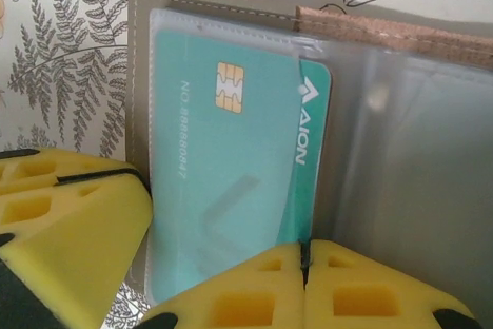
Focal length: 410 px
Question: A tight bounding box around the teal credit card @ (238, 122) must grow to also include the wallet. Which side edge has to be pushed outward, the right or left one?
A) left
B) right
Answer: B

Question: To close the gap between the teal credit card @ (238, 122) and the wallet by moving only the wallet, which way should the arm slide it in the image, right or left?
A) right
B) left
Answer: B

